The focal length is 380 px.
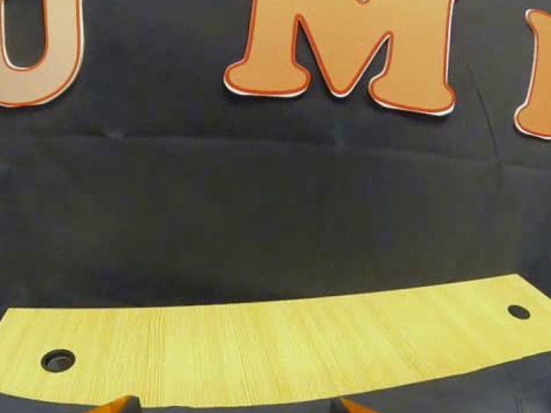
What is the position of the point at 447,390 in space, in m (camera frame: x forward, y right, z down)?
(0.453, 0.266, 0.297)

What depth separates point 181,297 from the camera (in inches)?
26.70

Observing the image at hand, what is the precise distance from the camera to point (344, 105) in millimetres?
563

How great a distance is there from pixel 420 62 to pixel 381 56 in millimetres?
65

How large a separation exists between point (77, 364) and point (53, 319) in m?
0.148

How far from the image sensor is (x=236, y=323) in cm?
62.6

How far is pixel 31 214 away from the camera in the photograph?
0.552 m

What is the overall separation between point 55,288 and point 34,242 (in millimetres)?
120

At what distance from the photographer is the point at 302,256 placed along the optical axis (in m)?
0.678

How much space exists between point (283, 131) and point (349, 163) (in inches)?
4.94

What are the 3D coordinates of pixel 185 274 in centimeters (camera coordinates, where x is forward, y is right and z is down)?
(65.6, -16.4, 13.9)

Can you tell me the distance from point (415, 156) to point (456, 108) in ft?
0.410

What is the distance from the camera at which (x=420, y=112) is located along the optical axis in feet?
1.888

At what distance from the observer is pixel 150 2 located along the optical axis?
1.475ft

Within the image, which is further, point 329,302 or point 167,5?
point 329,302

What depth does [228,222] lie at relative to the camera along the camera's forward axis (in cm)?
62.3

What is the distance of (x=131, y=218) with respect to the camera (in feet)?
1.932

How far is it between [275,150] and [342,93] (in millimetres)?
147

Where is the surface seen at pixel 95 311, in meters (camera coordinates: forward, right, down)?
(0.610, -0.334, 0.217)

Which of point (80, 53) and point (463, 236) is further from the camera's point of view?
point (463, 236)
